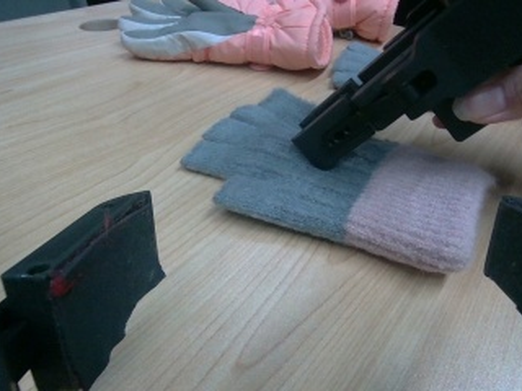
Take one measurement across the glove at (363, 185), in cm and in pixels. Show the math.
Actual size ≈ 15.6 cm
Edges: (206, 133), (477, 223)
Size in the image = √((477 − 206)² + (223 − 133)²) = 286 px
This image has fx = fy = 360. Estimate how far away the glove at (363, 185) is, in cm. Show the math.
Depth = focal length × actual size / size in the image = 360 × 15.6 / 286 = 19.6 cm
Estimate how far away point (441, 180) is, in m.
0.180
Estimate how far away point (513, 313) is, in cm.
14.3
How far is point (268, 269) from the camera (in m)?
0.155
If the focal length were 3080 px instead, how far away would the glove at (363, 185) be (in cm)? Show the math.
Depth = focal length × actual size / size in the image = 3080 × 15.6 / 286 = 168.0 cm
